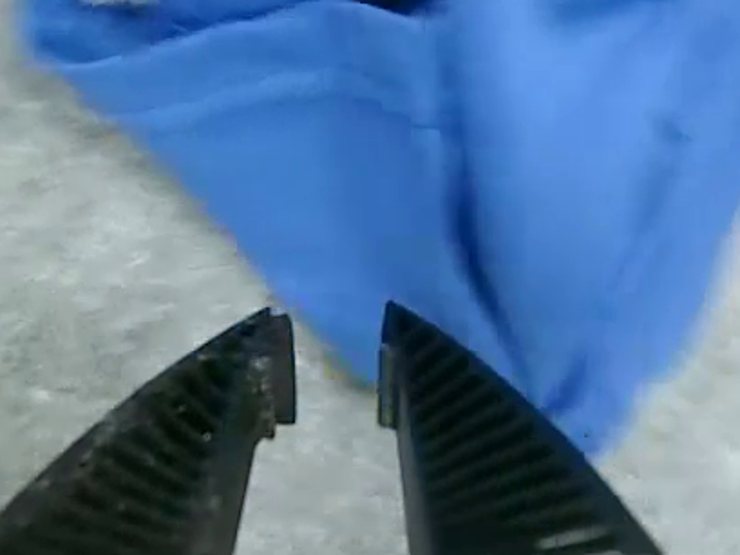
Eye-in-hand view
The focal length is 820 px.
Q1. What distance is the point at (214, 420) from the camera at?
a. 0.198 m
b. 0.107 m
c. 0.057 m
d. 0.031 m
A1. b

Q2. Which is more close to camera, the point at (726, 329) or the point at (579, 185)?
a. the point at (579, 185)
b. the point at (726, 329)
A2. a

Q3. I want the one farther from the camera, the point at (344, 212) or the point at (306, 536).
a. the point at (344, 212)
b. the point at (306, 536)
A3. b

Q4. Which is at a greater distance from the camera, the point at (695, 235) or the point at (359, 56)?
a. the point at (359, 56)
b. the point at (695, 235)
A4. b

Q5. How far is the point at (359, 56) located from the point at (214, 420)?
a. 0.086 m
b. 0.039 m
A5. a

